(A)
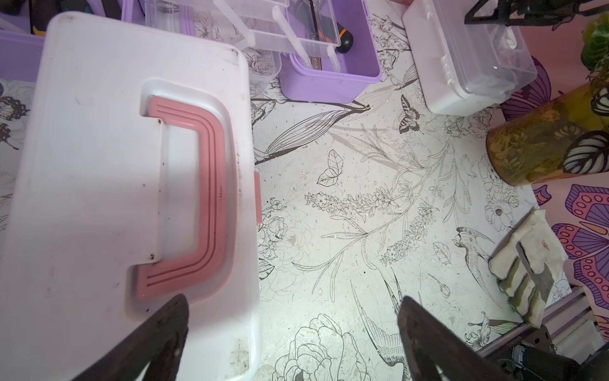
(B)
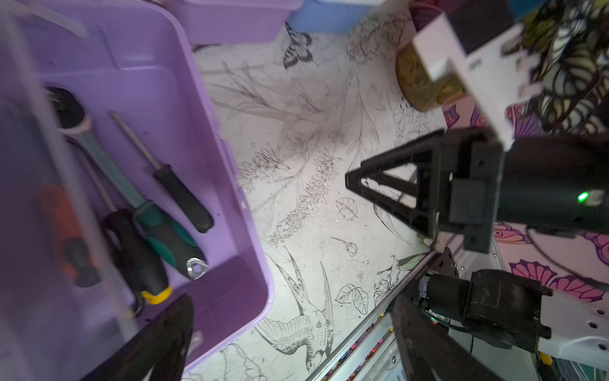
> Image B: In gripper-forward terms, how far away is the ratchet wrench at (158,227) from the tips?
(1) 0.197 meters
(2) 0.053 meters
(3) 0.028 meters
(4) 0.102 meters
4
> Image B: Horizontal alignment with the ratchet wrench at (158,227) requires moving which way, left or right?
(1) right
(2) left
2
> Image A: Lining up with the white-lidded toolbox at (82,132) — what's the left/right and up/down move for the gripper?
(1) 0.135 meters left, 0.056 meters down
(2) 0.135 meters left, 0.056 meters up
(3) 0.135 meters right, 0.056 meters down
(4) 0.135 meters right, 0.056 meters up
2
